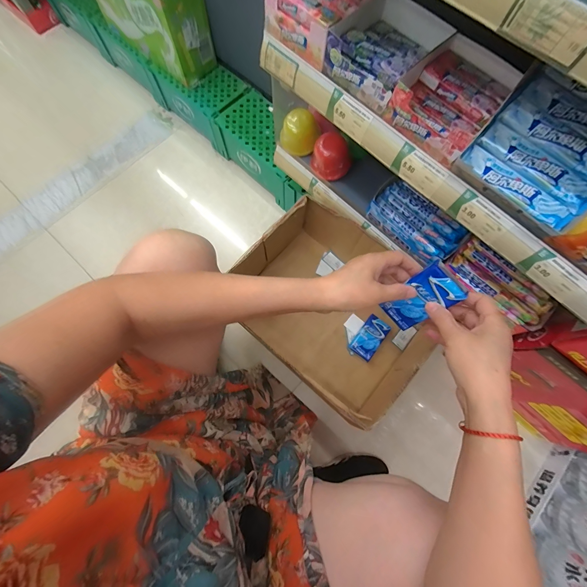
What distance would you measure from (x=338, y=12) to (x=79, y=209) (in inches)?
31.88

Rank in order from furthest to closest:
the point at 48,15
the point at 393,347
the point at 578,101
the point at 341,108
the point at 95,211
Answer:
the point at 48,15 > the point at 95,211 > the point at 393,347 > the point at 341,108 > the point at 578,101

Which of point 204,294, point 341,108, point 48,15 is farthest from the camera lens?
point 48,15

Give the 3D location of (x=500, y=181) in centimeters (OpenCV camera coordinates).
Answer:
(23.4, -12.7, 32.7)

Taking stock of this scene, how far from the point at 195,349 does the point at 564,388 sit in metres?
0.587

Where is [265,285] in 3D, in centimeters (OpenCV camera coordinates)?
(-2.9, -0.8, 30.5)

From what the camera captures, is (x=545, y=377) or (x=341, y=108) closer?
(x=341, y=108)

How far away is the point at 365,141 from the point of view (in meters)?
0.413

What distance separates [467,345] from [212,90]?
882 millimetres

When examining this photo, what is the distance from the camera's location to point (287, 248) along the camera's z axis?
2.244ft

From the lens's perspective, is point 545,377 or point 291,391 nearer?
point 545,377

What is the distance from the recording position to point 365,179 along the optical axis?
0.588 metres

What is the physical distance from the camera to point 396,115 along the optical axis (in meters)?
0.366

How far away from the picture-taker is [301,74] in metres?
0.424

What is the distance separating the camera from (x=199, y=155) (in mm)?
873

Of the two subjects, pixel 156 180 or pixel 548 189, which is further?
pixel 156 180

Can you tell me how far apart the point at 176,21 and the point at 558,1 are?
75.2 centimetres

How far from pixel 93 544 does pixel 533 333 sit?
599 mm

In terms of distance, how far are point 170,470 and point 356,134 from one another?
1.507 ft

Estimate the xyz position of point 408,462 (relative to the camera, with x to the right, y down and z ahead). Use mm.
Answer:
(255, 374, 641)

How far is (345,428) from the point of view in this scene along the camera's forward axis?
0.701 metres

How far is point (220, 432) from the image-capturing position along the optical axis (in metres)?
0.429

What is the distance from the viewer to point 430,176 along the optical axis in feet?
1.239
